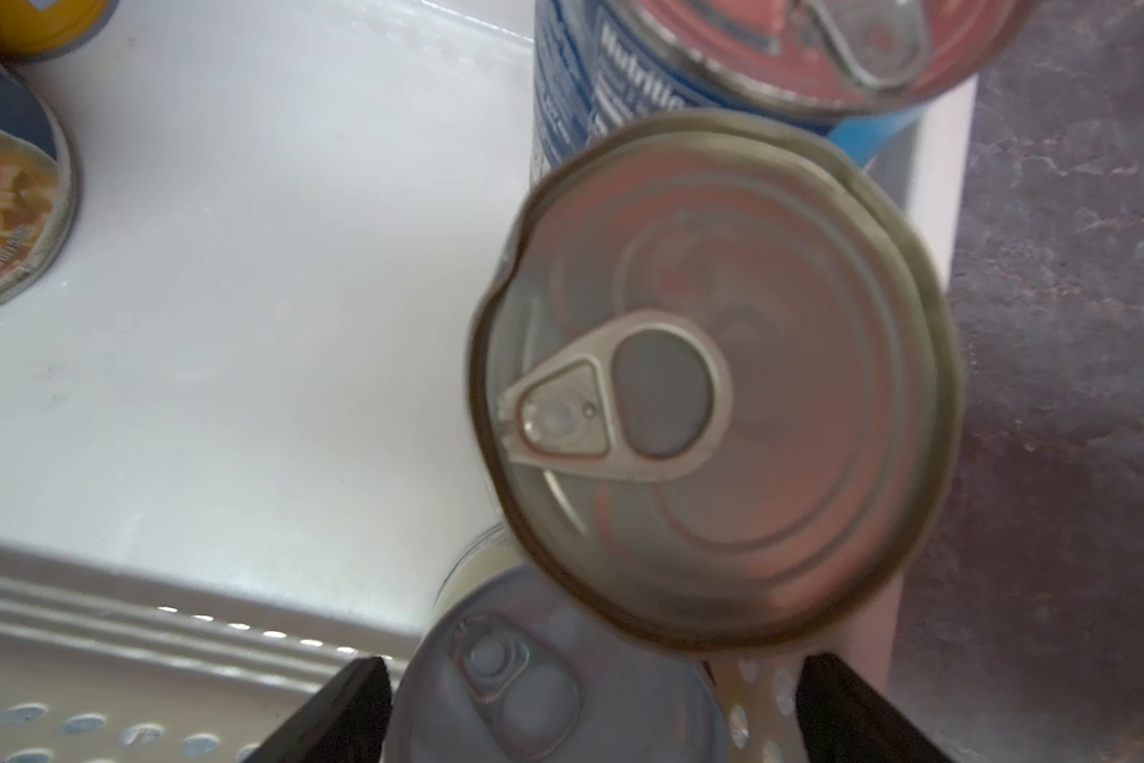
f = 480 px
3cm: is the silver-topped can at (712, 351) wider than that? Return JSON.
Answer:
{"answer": true}
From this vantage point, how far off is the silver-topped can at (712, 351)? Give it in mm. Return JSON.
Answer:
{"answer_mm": 71}
